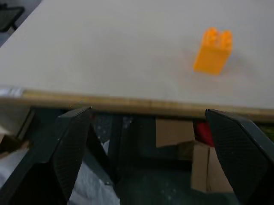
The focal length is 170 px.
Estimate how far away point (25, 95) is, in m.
0.197
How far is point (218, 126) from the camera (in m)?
0.090
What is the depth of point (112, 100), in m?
0.189
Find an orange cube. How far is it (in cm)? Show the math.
Pixel: (213, 51)
Endpoints: (207, 73), (220, 32)
Apparent span = sqrt((220 - 207)^2 + (73 - 32)^2) = 43 px
Actual span ≈ 4.7 cm
Distance from the camera = focal length * actual span / apparent span = 170 * 4.7 / 43 = 18.6 cm
